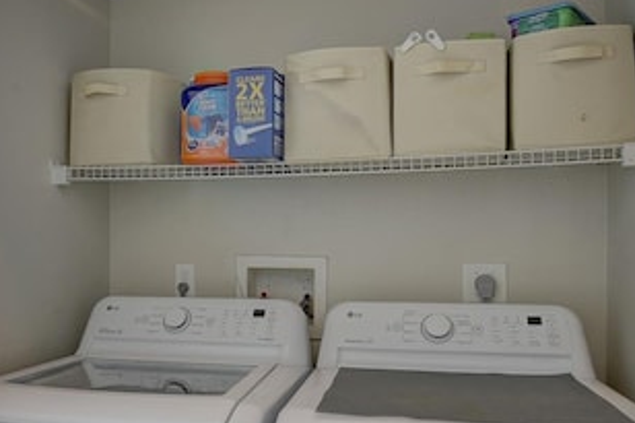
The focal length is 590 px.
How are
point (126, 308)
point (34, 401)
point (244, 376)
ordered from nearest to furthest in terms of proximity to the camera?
point (34, 401)
point (244, 376)
point (126, 308)

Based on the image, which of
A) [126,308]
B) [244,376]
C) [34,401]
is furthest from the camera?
[126,308]

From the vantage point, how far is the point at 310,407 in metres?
1.30

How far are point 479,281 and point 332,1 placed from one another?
109 centimetres

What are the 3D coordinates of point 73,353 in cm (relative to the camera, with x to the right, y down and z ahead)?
(-85, 49, 194)

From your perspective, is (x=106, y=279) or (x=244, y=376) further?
(x=106, y=279)

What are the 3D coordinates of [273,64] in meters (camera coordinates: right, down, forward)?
(-0.17, -0.52, 2.14)

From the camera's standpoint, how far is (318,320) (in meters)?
2.05

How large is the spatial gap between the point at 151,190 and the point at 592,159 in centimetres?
147

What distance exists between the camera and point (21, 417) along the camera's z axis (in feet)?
4.11

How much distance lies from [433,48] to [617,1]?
58 centimetres

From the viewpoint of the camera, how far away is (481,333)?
1.75 m

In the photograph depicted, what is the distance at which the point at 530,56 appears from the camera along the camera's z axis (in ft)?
5.48

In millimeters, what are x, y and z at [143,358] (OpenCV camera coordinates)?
(-555, 465, 1796)

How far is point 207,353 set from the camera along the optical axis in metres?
1.79

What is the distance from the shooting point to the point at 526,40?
1.68 m

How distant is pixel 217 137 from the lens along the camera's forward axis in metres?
1.83

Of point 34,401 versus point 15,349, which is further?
point 15,349

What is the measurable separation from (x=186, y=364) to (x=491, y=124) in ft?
3.66

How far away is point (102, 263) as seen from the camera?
2166 mm

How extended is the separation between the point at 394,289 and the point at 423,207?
0.29 meters

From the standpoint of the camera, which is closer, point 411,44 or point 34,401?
point 34,401

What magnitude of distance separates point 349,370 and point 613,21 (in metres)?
1.29
